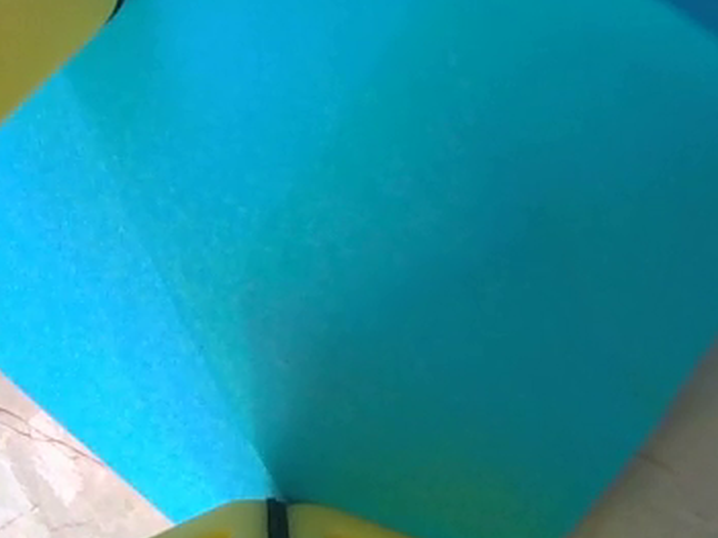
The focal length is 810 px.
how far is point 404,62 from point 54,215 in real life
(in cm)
~5.4 cm
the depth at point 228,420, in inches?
Depth: 3.6 in.
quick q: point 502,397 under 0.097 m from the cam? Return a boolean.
True
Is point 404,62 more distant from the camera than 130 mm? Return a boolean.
False
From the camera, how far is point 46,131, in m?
It's 0.085 m away.
